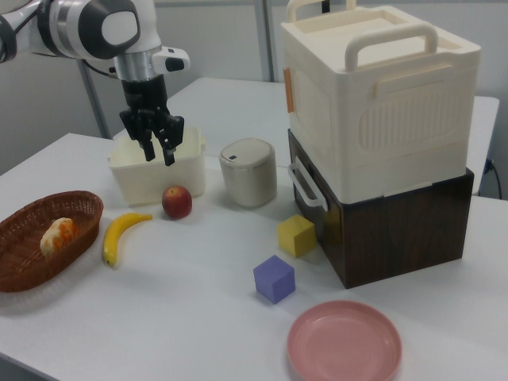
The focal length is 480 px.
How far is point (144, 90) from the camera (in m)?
0.842
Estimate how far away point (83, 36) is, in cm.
70.2
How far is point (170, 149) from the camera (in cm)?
91.7
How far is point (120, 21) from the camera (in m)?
0.728
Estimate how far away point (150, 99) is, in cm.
85.3
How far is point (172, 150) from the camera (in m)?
0.926
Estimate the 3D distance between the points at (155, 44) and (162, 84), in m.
0.072
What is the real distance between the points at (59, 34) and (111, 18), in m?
0.084
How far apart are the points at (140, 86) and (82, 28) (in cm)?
16.0
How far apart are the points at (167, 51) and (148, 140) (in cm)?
19.0
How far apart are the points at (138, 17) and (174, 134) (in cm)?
21.0
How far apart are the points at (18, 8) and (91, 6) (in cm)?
13.8
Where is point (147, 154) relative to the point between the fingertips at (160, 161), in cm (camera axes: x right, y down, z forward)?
-2.6, -1.4, -0.5
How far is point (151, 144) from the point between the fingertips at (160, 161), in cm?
3.9
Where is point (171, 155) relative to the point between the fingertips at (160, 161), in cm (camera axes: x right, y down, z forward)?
2.7, -0.9, -3.0
